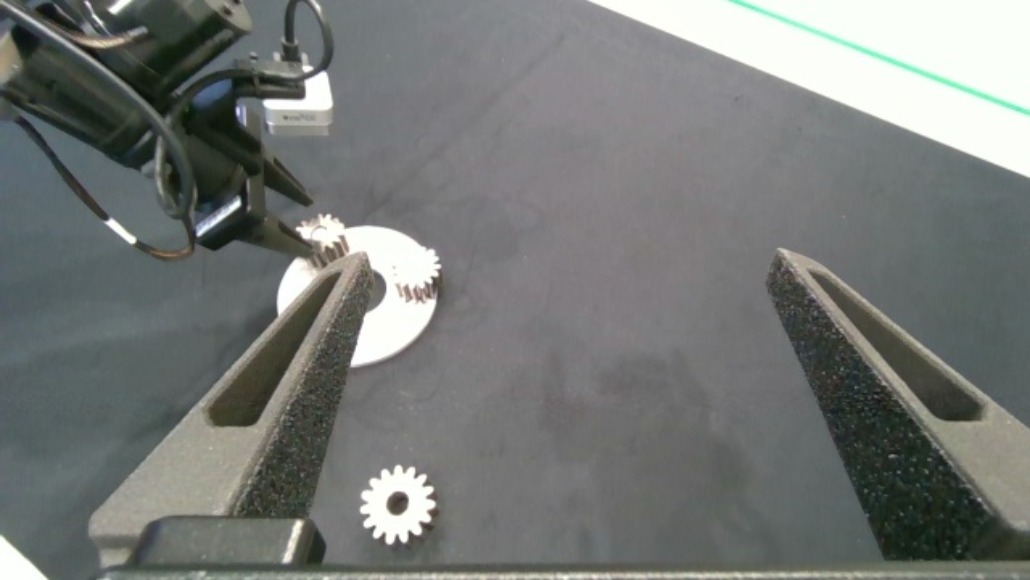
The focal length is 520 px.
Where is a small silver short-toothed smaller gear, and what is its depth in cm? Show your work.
Position in the image: (398, 506)
Edge pixels: (398, 466), (398, 540)
Span in pixels = 540 - 466 = 74 px
Physical span ≈ 4.8 cm
Distance from the camera = focal length · physical span / span in pixels = 520 · 4.8 / 74 = 33.7 cm
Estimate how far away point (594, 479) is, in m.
0.396
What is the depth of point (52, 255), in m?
0.477
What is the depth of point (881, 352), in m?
0.096
